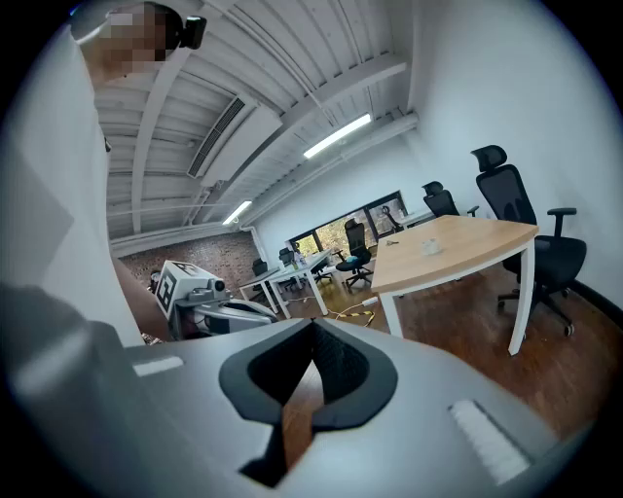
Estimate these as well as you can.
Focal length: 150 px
(1) Pixel (x=377, y=126) closer than pixel (x=412, y=333)? Format: JSON
Solution: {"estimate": false}
(2) Could you work out the distance between pixel (x=226, y=183) and pixel (x=412, y=333) in feet? Round it. Format: JSON
Solution: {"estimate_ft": 12}
(3) From the camera, how far is pixel (x=226, y=183) in feet? Round it. Format: JSON
Solution: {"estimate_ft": 8}
(4) Guess how far pixel (x=429, y=153) is from the lens. In feet, please. Round it. Format: JSON
Solution: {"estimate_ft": 7}
(5) Judging by depth only, is pixel (x=229, y=272) nearer to the viewer than pixel (x=397, y=227)? Format: JSON
Solution: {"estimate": false}
(6) distance camera pixel (x=332, y=160)
In feet, please. Round it. Format: JSON
Solution: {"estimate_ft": 9}
(7) Report the point-to-point distance between pixel (x=332, y=160) and pixel (x=377, y=126). In feet, please. Round it. Format: JSON
Solution: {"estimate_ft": 4}
(8) Estimate the real-world distance between pixel (x=229, y=272) and pixel (x=429, y=153). In feet, please. Round it. Format: JSON
Solution: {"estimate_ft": 19}
